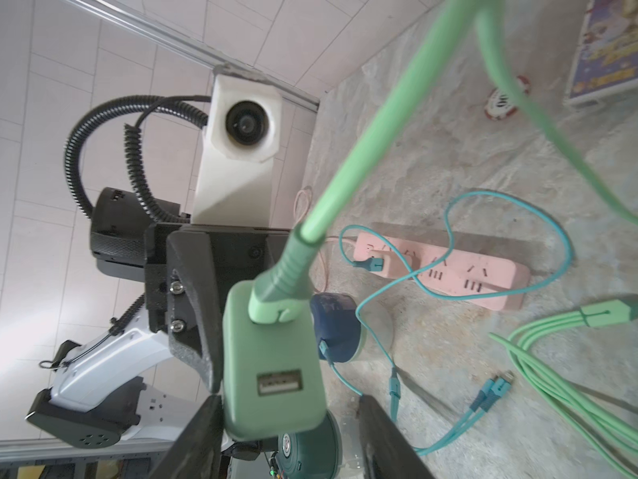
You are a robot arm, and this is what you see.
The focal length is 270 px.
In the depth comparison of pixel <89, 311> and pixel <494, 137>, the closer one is pixel <494, 137>.
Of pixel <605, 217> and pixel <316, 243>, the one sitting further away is pixel <605, 217>.
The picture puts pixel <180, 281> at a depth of 0.14 m.
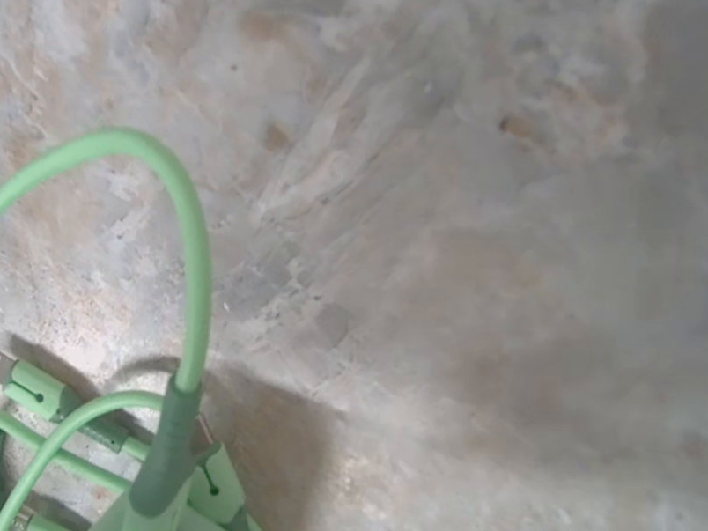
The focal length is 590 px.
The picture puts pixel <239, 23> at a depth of 0.11 m.
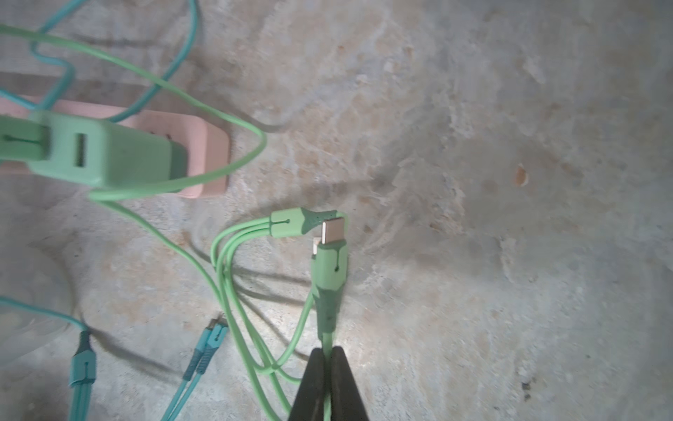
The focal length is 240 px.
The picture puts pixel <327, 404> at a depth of 0.08 m.
